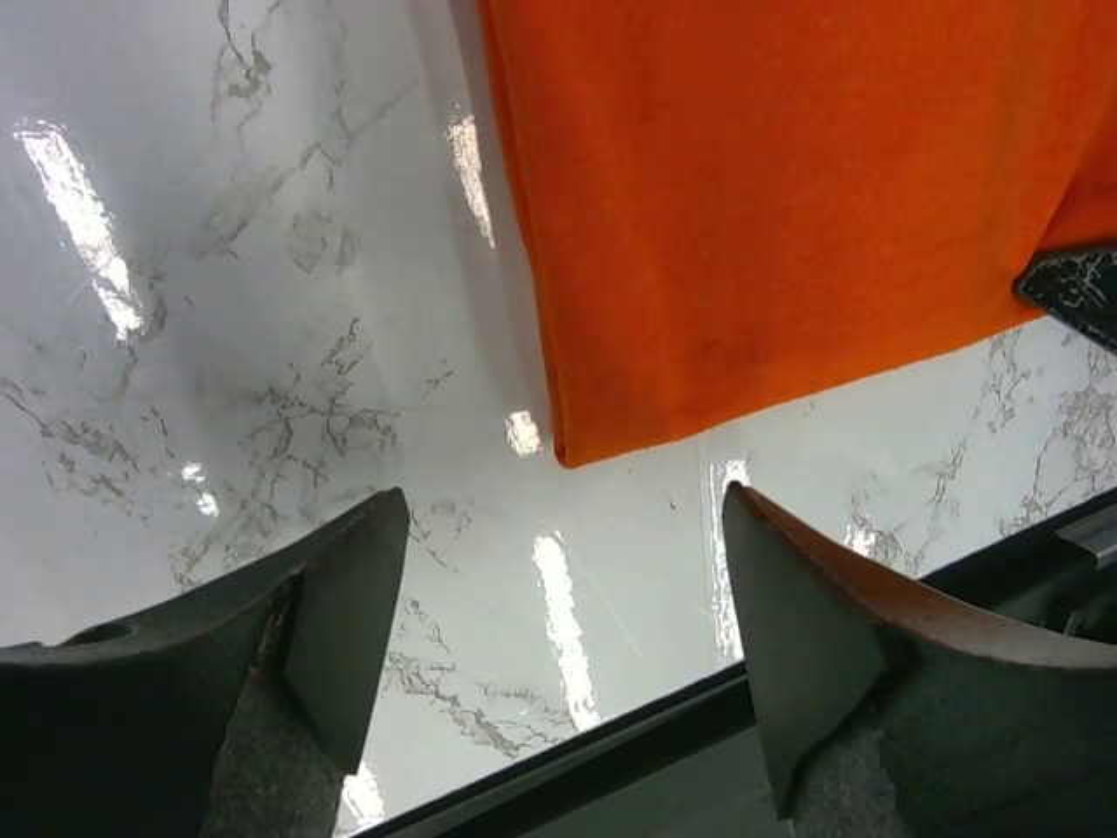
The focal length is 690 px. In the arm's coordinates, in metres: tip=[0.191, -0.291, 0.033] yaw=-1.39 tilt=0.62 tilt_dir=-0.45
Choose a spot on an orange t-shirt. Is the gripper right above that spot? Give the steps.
Orange t-shirt: at (781, 201)
Where the gripper would land: (523, 461)
Error right in the picture ≈ 0.058 m
Error up in the picture ≈ 0.062 m
Picture right, in the arm's axes = (cos(yaw), sin(yaw)) = (cos(-1.39), sin(-1.39)) = (0.180, -0.984)
Picture up, in the arm's axes = (-sin(yaw), cos(yaw)) = (0.984, 0.180)
Move = error right * picture right + error up * picture up = 0.058 * (0.180, -0.984) + 0.062 * (0.984, 0.180) = (0.071, -0.046) m
Goal = tip + move = (0.191, -0.291) + (0.071, -0.046) = (0.262, -0.337) m
Length of the move = sqrt(0.071^2 + (-0.046)^2) = 0.085 m
Lined up (within 0.02 m)? 0.085 >= 0.02, so no
